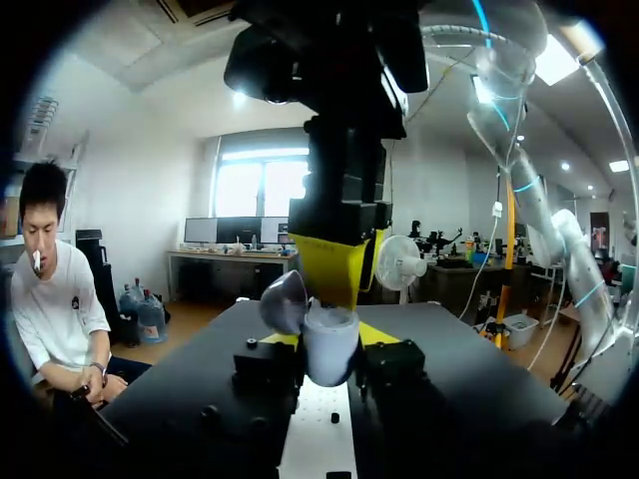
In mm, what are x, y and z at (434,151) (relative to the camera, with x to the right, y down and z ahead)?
(1603, -1404, 2668)

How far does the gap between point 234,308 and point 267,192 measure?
2.618m

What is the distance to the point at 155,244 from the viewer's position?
2000 millimetres

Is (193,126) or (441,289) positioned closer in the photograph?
(441,289)

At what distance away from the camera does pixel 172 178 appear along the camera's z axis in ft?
7.197

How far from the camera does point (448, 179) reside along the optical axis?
2682 millimetres

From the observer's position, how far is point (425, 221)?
273.8 cm

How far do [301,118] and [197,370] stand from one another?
291.3cm

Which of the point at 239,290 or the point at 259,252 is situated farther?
the point at 239,290

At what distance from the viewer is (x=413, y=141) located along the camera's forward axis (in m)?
2.675

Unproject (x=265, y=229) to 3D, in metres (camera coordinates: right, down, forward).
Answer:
(-0.801, -0.188, 2.560)

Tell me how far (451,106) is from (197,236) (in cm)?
376.5

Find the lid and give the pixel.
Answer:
(285,301)

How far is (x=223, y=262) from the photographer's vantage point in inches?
111.69

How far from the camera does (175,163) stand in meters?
2.195

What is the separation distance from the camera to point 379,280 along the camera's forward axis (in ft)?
3.812

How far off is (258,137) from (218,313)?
2581mm

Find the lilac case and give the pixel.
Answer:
[330, 351]

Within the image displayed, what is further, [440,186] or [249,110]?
[440,186]
